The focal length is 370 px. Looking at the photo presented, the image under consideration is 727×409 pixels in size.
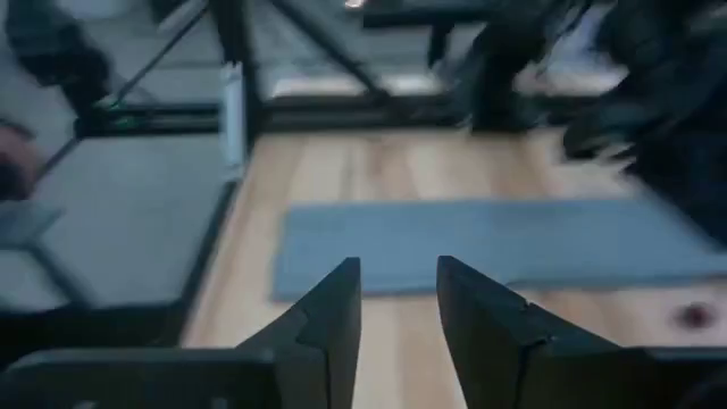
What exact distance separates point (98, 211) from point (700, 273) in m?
0.648

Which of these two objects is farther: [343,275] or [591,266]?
[591,266]

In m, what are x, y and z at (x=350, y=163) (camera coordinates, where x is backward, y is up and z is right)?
(-0.492, 0.056, -0.019)

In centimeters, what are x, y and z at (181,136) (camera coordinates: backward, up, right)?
(-54.4, 10.1, -27.2)

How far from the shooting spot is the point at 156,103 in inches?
22.35

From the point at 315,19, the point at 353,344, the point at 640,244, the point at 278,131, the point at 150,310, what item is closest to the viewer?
the point at 353,344

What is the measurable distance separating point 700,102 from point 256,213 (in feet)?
1.302

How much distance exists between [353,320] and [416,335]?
0.258m

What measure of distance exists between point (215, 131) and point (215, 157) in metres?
0.053

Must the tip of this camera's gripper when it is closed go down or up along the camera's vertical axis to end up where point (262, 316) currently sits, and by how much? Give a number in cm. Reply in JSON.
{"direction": "down", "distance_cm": 8.3}

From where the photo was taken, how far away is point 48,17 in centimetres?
45.2

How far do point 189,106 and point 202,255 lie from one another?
0.924 ft

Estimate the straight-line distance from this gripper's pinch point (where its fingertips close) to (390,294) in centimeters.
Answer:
24.8

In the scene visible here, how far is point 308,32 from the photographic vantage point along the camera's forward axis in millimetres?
455

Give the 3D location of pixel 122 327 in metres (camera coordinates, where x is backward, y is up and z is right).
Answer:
(-0.325, -0.110, -0.216)

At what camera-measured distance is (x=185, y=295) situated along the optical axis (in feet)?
1.157

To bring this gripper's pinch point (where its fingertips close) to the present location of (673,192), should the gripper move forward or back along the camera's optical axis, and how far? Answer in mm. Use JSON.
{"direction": "forward", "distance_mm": 147}

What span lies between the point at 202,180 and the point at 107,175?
0.134 metres

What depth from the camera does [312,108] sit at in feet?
1.838

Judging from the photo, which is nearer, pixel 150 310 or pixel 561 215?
pixel 150 310

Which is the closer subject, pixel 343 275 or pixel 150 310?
pixel 343 275

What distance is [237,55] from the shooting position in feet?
1.565

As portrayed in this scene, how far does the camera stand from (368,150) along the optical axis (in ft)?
1.677

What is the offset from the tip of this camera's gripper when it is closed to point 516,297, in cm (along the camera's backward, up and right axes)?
(3.3, -0.1, 2.1)

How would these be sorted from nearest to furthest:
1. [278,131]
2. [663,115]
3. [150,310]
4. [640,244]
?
1. [663,115]
2. [150,310]
3. [640,244]
4. [278,131]

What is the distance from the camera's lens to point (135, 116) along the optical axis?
0.551 meters

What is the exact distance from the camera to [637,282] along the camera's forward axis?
1.156ft
